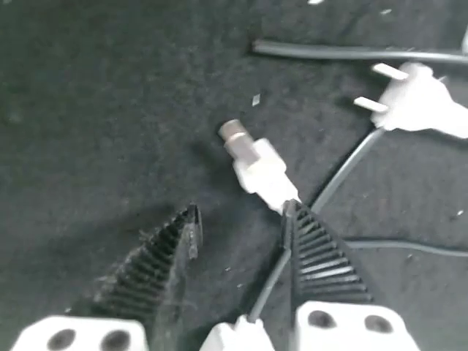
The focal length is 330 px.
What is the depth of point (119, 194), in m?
0.118
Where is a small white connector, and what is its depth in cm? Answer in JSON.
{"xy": [257, 167], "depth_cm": 11.7}
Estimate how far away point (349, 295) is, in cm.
8.5
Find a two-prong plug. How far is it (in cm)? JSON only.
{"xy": [417, 102], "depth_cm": 12.0}
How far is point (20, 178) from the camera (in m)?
0.107
